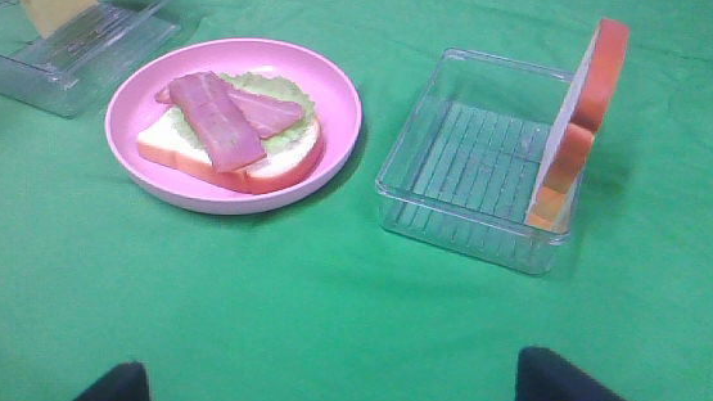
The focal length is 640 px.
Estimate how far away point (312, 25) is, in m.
0.662
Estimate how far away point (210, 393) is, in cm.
39.0
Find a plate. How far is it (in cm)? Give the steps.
Location: (134, 111)
Endpoints: (105, 126), (360, 126)
Size in the image = 360 - 105 = 255 px
Actual size ≈ 20.2 cm
Depth = focal length · actual size / size in the image = 640 · 20.2 / 255 = 50.7 cm
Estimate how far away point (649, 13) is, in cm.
67.9
